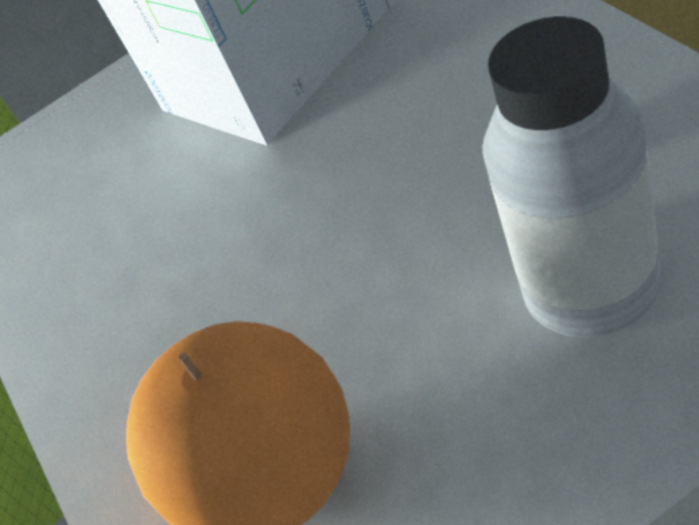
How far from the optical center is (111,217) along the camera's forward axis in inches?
17.15

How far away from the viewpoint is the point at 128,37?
435 millimetres

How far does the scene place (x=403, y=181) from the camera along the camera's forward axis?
39.6 centimetres

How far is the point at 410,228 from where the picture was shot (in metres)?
0.379

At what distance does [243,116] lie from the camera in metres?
0.426

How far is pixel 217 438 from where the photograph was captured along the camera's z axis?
27.3cm

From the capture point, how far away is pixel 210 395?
27.8cm

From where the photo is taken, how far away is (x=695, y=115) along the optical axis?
0.373 meters
